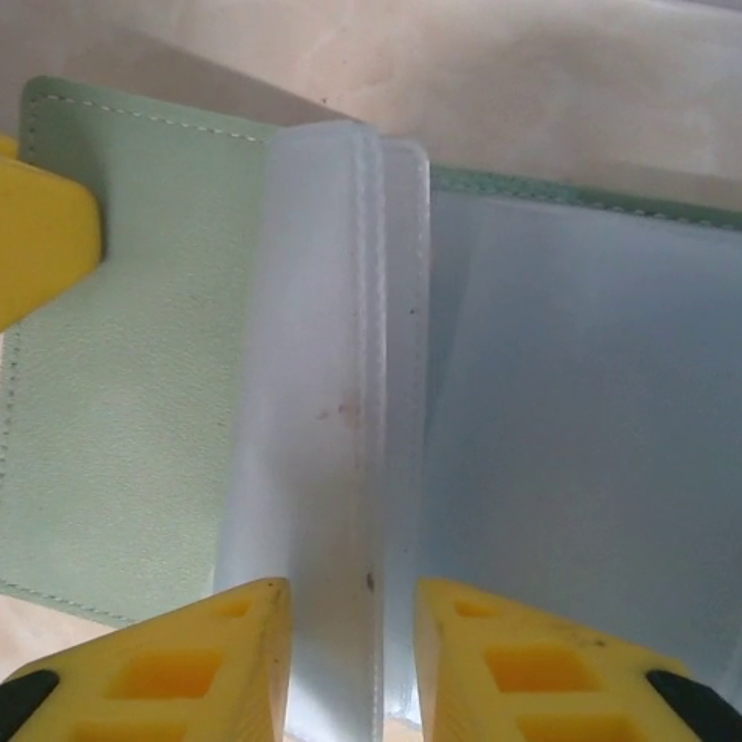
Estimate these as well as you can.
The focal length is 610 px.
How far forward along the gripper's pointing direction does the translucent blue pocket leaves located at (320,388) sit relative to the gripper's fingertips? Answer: 2.3 centimetres more.
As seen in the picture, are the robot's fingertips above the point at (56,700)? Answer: Yes.
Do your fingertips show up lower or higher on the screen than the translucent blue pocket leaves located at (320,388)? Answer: The fingertips are lower in the camera image.
